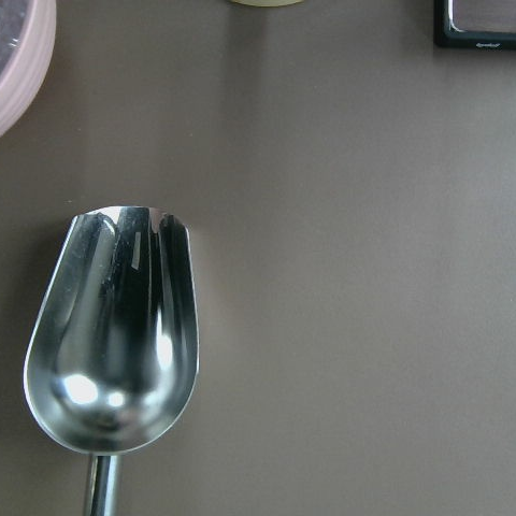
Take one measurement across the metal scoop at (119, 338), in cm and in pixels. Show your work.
Real size: about 14.7 cm
Opposite edges: (82, 451), (162, 212)
Size in the image = sqrt((162 - 82)^2 + (451 - 212)^2) = 252 px
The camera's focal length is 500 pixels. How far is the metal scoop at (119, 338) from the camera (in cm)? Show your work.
Distance from the camera = focal length * real size / size in the image = 500 * 14.7 / 252 = 29.2 cm
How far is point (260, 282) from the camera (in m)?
0.331
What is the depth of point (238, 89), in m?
0.329
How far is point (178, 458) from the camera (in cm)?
32.7
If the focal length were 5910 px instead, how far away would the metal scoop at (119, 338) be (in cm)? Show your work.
Distance from the camera = focal length * real size / size in the image = 5910 * 14.7 / 252 = 344.8 cm
